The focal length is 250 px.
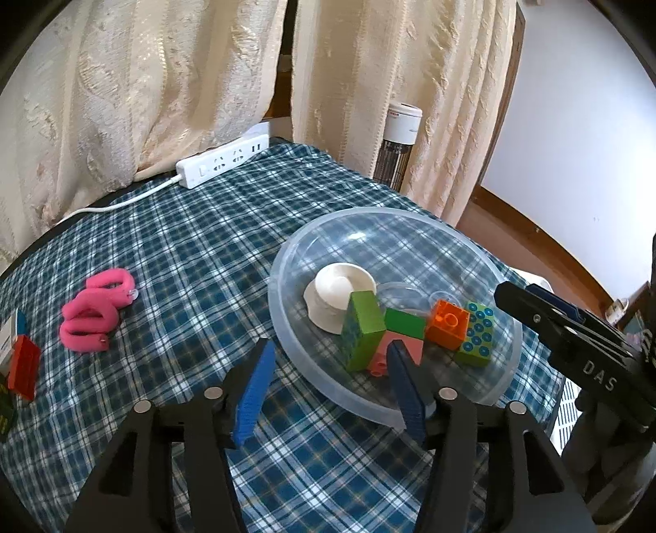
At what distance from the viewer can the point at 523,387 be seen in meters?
0.165

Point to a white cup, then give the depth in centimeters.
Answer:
[332, 295], 19.6 centimeters

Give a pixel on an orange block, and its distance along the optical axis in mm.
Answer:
[449, 324], 194 mm

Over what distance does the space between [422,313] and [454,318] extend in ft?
0.097

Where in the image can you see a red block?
(25, 367)

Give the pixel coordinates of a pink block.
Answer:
(383, 349)

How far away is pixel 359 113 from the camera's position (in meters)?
0.457

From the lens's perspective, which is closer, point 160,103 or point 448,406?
point 448,406

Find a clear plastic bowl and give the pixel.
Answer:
(437, 256)

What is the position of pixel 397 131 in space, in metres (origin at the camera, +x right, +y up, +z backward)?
(0.164, 0.352, -0.520)

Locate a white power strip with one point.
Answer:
(224, 162)

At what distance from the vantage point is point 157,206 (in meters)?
0.300

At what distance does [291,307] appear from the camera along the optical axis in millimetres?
202

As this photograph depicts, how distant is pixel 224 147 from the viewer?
1.160 ft

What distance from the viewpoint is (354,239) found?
282 millimetres

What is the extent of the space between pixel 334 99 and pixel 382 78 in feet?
0.395

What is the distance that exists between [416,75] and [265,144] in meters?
0.584

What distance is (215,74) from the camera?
25.8 cm

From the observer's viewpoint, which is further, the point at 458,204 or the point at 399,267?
the point at 458,204

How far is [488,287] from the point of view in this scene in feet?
0.760

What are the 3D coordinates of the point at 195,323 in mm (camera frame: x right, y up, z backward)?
(-112, -38, -188)

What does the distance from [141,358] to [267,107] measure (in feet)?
1.385

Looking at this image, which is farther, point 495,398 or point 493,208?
point 493,208
